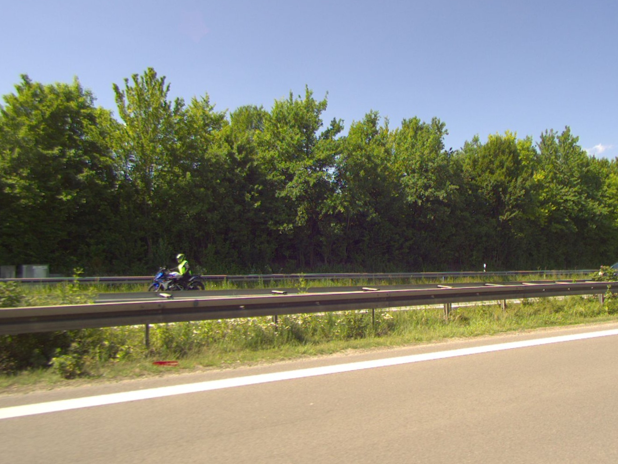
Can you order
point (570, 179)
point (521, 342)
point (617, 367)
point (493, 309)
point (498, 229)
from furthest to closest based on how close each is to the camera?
point (570, 179) > point (498, 229) > point (493, 309) > point (521, 342) > point (617, 367)

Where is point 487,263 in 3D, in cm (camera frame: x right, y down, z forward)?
(1637, 279, 4093)

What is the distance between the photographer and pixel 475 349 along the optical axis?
6756 mm

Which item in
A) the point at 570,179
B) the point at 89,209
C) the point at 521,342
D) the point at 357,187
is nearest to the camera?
the point at 521,342

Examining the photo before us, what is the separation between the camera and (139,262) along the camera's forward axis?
1104 inches

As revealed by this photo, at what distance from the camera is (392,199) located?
35419 millimetres

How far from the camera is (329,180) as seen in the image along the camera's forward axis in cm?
3149

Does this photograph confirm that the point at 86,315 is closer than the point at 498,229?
Yes

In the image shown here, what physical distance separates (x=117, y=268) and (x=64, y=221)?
392cm

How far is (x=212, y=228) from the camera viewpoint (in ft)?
97.5

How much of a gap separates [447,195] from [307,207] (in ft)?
36.9

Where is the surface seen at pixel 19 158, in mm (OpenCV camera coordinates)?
(-15152, -3663, 25391)

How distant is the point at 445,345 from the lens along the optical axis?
23.5 ft

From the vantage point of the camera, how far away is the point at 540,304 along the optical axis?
1117cm

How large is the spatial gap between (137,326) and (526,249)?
46783 mm

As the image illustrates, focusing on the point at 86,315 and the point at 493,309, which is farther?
the point at 493,309

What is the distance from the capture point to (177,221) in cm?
2875

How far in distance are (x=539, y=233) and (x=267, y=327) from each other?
4173 centimetres

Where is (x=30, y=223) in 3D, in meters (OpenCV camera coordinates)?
(-14.57, -0.39, 25.15)

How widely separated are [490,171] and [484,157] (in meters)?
1.34

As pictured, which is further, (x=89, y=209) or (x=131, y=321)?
(x=89, y=209)

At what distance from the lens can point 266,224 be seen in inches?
1244

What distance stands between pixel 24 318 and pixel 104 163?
28.2 metres
